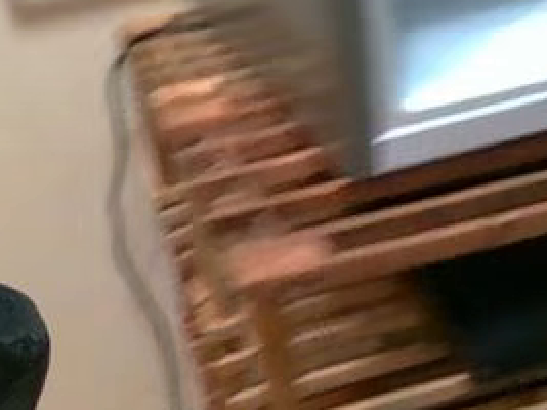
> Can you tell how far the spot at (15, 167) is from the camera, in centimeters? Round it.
86cm
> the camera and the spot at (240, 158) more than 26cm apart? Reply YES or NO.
YES
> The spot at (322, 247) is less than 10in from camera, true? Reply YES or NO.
NO
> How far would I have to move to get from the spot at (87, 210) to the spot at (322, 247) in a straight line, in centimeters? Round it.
53cm
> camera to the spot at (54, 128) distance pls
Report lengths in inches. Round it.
34in
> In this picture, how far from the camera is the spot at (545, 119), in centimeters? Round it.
47cm
